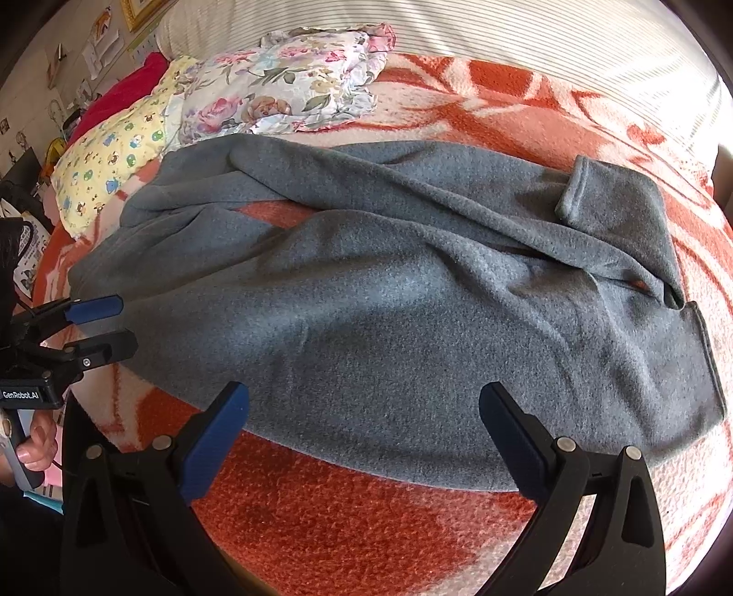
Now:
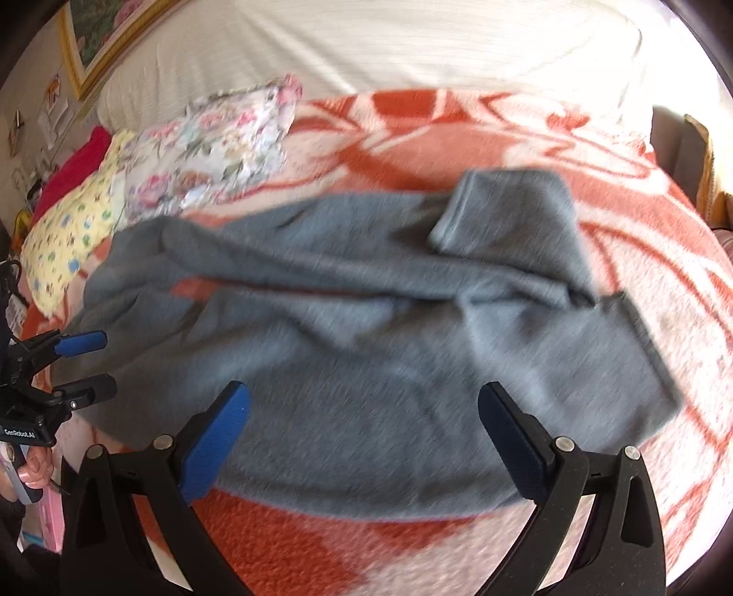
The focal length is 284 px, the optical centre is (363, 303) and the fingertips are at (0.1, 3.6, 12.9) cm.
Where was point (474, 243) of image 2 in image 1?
[595, 224]
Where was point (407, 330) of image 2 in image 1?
[554, 291]
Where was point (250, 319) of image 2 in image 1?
[375, 248]
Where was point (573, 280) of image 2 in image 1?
[671, 281]
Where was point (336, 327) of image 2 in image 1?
[491, 272]
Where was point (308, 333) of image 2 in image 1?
[463, 273]
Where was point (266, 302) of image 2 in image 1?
[411, 230]
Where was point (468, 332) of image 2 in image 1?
[603, 303]
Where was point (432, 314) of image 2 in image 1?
[568, 280]
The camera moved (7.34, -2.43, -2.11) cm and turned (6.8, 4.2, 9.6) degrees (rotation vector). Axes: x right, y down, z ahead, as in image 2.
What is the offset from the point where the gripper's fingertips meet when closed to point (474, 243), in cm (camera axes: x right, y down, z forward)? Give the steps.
Match in image 1: (595, 224)
Lens distortion: too large to triangulate
Depth ~ 20.0 cm
Right of the camera ~ 8.4 cm
Down from the camera ~ -4.6 cm
Offset = (right, down, depth) - fingertips = (8.4, -4.6, 20.0) - (0.1, 3.6, 12.9) = (8.3, -8.2, 7.1) cm
Is that point where the fingertips would close? no
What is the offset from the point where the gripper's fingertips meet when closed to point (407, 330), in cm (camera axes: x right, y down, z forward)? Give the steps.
Match in image 1: (554, 291)
Lens distortion: too large to triangulate
Depth ~ 16.7 cm
Right of the camera = (x - centre x) * depth / focal length = (407 - 363) * 16.7 / 284 = 2.6 cm
Down from the camera = (y - centre y) * depth / focal length = (330 - 303) * 16.7 / 284 = 1.6 cm
Offset = (right, down, depth) - fingertips = (2.6, 1.6, 16.7) - (0.1, 3.6, 12.9) = (2.5, -2.0, 3.8) cm
Is that point where the fingertips would close? no
